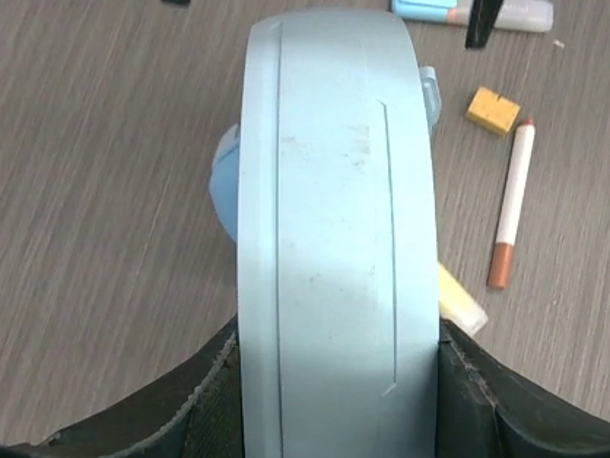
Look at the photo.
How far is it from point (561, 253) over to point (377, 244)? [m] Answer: about 0.307 m
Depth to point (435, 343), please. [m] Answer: about 0.121 m
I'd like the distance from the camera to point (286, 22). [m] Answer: about 0.156 m
